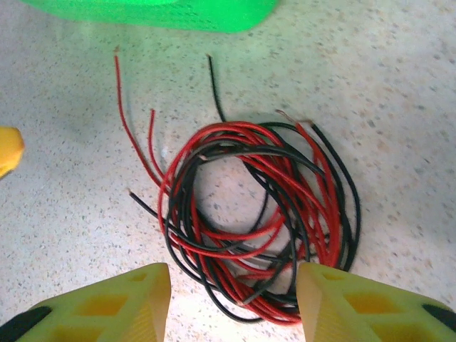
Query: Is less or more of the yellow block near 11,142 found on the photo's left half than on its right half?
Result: more
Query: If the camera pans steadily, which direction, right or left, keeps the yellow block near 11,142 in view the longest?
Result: left
